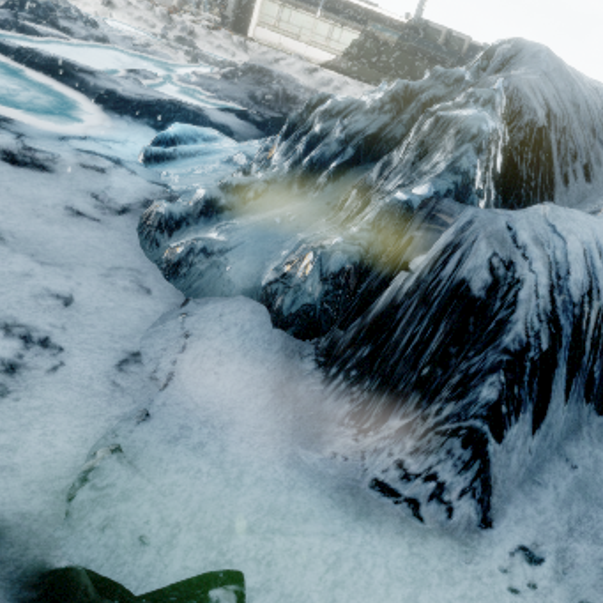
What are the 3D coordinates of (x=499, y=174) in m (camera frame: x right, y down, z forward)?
(2.83, -1.82, 8.00)

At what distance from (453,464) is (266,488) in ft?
5.53

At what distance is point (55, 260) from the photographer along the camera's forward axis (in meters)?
8.53

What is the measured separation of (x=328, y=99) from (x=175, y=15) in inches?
1230

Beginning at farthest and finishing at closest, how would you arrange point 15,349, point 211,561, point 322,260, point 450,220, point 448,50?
point 448,50, point 322,260, point 15,349, point 450,220, point 211,561

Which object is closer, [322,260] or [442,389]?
[442,389]

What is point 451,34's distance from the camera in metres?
39.5

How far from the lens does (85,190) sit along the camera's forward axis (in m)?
10.8

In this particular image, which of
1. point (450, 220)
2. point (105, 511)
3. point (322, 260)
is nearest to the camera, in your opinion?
point (105, 511)

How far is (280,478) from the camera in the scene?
208 inches

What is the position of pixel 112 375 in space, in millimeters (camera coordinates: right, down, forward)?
(-2181, 853, 6598)

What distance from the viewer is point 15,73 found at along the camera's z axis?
57.3 feet

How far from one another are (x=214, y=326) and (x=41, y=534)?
138 inches

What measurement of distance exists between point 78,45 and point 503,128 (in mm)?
21645

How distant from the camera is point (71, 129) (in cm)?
1445

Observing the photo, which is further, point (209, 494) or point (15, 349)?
point (15, 349)

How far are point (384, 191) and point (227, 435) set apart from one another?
4.18m

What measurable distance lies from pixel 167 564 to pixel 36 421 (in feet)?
7.25

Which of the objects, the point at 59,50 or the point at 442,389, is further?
the point at 59,50

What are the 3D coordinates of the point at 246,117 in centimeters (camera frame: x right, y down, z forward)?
(-187, -634, 1949)

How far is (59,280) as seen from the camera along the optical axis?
26.4ft

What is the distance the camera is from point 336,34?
38.2 metres

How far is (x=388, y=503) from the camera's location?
192 inches
